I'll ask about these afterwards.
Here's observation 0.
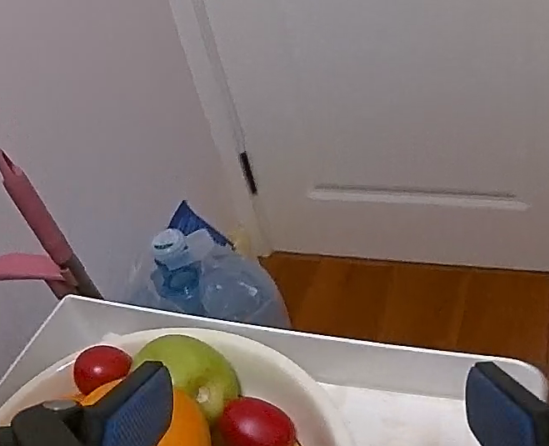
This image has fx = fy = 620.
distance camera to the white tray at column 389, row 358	284 mm
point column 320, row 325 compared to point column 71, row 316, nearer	Point column 71, row 316
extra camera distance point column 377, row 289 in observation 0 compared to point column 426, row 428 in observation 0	1132 mm
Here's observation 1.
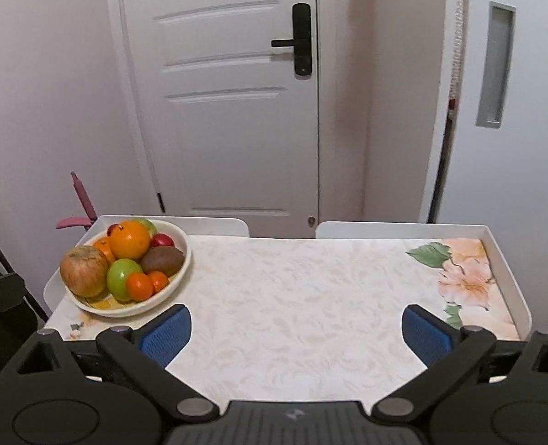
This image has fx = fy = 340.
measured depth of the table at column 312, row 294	435 mm
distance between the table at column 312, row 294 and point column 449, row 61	379 mm
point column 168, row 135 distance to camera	1397 mm
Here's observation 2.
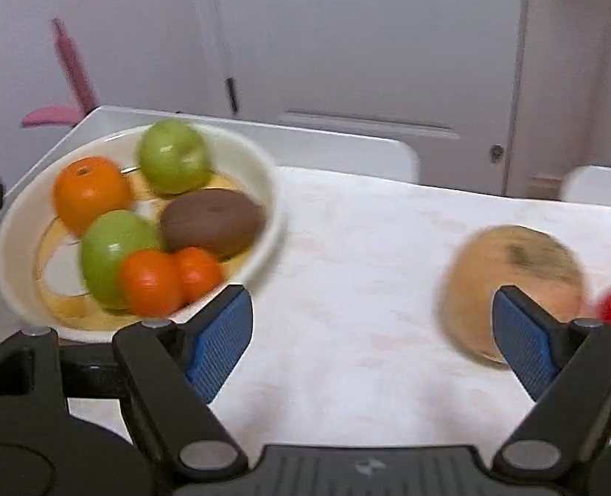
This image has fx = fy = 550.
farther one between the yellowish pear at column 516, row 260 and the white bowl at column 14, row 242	The white bowl
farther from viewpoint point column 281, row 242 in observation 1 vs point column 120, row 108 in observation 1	Point column 120, row 108 in observation 1
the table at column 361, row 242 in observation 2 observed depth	350 mm
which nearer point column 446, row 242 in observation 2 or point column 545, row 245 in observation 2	Point column 545, row 245 in observation 2
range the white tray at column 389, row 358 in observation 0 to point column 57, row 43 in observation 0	849 mm
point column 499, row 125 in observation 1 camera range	438 mm
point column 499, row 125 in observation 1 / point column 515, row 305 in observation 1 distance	280 mm
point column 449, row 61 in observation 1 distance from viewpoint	397 mm
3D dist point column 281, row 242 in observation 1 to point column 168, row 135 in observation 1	1075 mm
